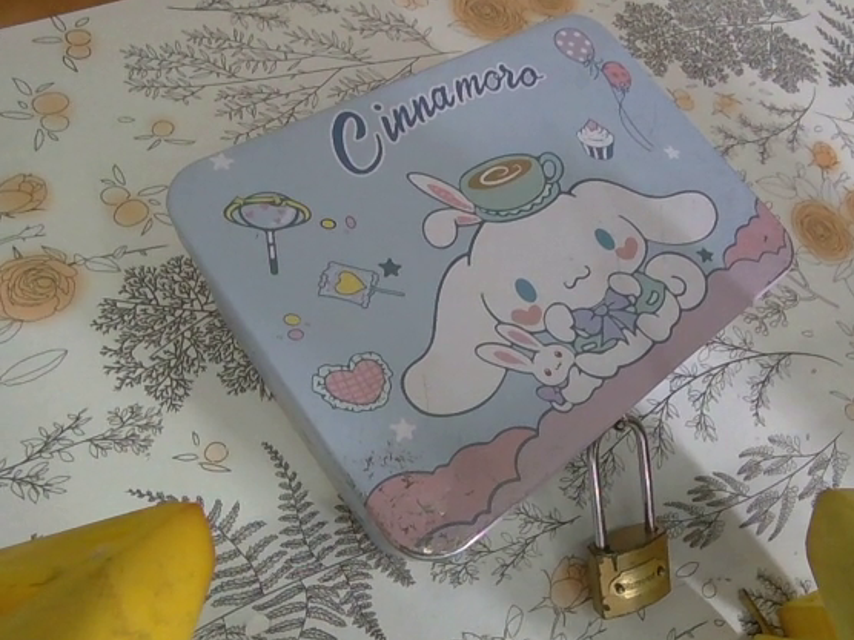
Q1. Quick one: gripper-relative move to the floral printed cloth @ (x=824, y=57), all three components?
a) 21.4 centimetres left, 5.0 centimetres up, 35.8 centimetres forward
b) 21.4 centimetres left, 5.0 centimetres down, 35.8 centimetres forward
c) 21.4 centimetres right, 5.0 centimetres up, 35.8 centimetres forward
d) 21.4 centimetres right, 5.0 centimetres down, 35.8 centimetres forward
A1. c)

Q2. How much does the wrist need to advance for the fingertips to be even with the padlock @ (x=630, y=559)?
a) 5.2 centimetres
b) 8.0 centimetres
A2. b)

Q3. What's the planar correction from the current tool axis to the padlock @ (x=630, y=559)?
a) 4.5 centimetres left, 9.9 centimetres up
b) 4.5 centimetres right, 9.9 centimetres down
c) 4.5 centimetres right, 9.9 centimetres up
d) 4.5 centimetres left, 9.9 centimetres down
A3. b)

